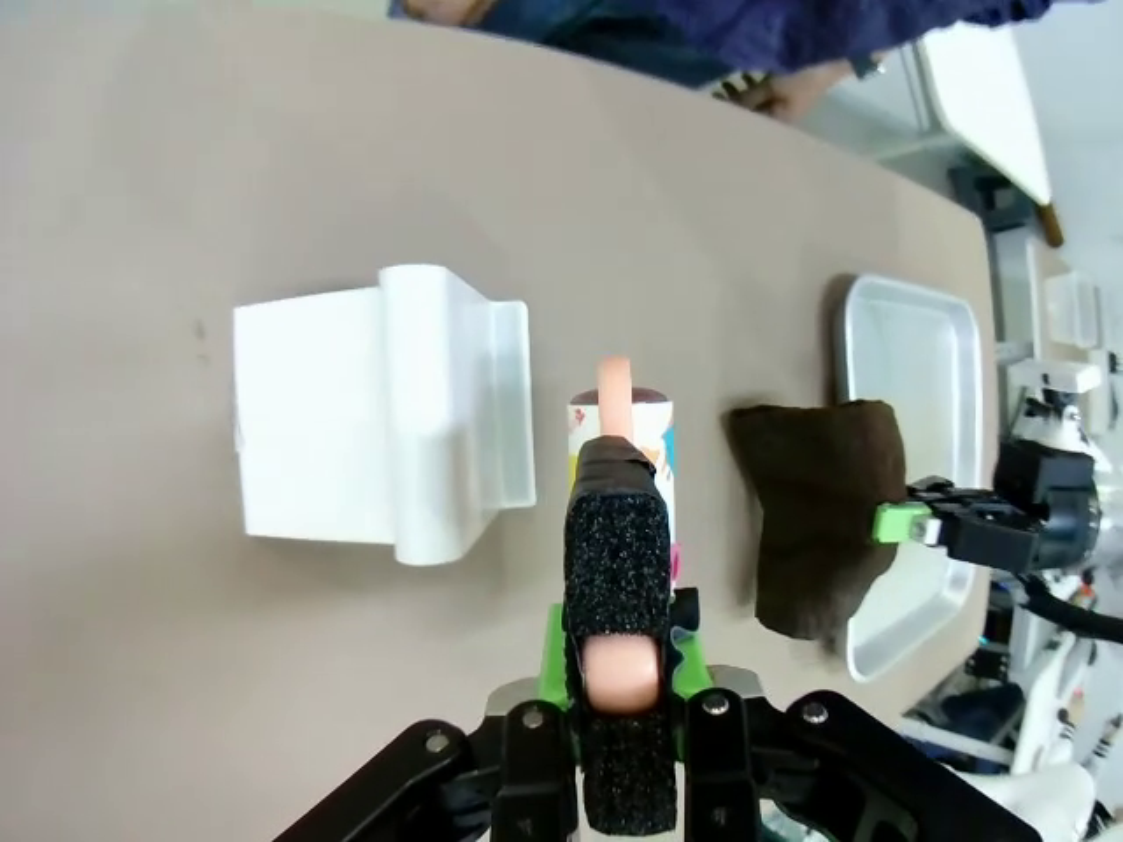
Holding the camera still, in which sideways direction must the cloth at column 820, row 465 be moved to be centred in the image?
Left
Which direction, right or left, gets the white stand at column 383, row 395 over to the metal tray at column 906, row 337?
Right
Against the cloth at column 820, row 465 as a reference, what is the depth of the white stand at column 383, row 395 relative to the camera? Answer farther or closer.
Closer
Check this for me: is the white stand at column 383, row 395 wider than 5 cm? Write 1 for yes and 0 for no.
1
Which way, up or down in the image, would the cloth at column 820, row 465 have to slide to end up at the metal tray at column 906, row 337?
Up
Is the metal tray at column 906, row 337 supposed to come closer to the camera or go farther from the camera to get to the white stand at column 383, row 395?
Closer
